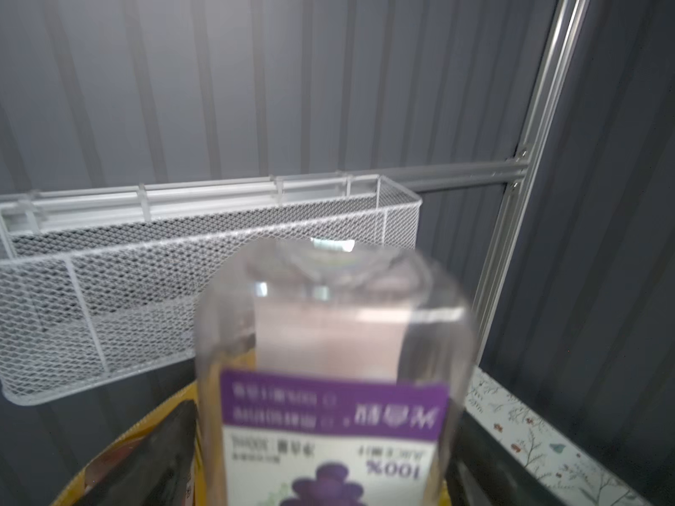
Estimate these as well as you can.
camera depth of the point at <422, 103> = 43.4 cm
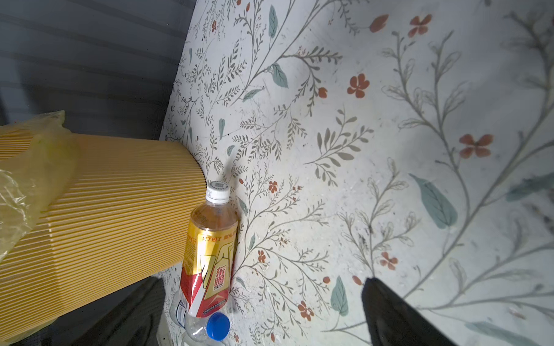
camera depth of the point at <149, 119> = 52.2 cm
